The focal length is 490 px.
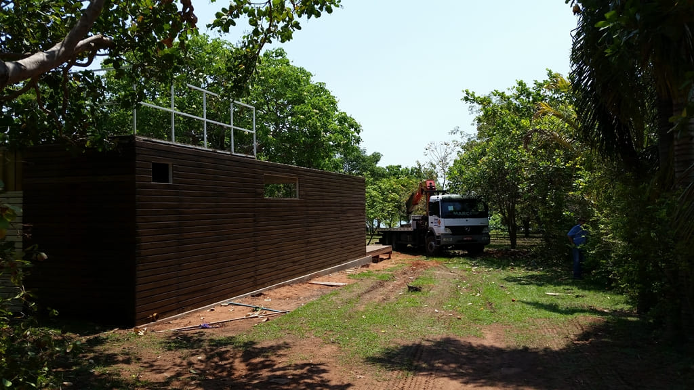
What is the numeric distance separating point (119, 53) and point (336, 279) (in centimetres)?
876

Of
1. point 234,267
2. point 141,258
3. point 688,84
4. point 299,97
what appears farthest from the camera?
point 299,97

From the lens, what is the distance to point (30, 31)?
26.6 feet

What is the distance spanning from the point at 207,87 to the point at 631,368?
798 inches

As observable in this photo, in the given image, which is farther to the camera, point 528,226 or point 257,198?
point 528,226

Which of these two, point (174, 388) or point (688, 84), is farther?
point (174, 388)

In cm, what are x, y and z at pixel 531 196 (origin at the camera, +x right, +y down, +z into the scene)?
(713, 4, 1878)

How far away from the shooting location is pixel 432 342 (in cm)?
748

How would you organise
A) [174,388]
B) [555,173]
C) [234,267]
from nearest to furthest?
[174,388] < [234,267] < [555,173]

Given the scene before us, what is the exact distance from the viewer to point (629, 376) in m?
5.66

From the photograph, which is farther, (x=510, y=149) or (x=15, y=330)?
(x=510, y=149)

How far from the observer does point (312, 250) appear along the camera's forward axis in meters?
14.7

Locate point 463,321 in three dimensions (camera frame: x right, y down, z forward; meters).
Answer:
(2.12, 2.32, 8.88)

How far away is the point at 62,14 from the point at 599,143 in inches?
380

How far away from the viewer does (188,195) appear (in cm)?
947

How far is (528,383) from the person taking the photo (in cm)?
552

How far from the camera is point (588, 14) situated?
738cm

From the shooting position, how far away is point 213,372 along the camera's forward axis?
6.20m

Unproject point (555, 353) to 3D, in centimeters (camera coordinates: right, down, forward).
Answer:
(287, 218, 671)

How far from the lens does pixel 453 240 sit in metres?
21.4

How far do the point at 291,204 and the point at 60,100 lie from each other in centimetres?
644

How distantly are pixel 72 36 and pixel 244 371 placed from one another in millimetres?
4432

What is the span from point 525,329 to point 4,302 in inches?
286
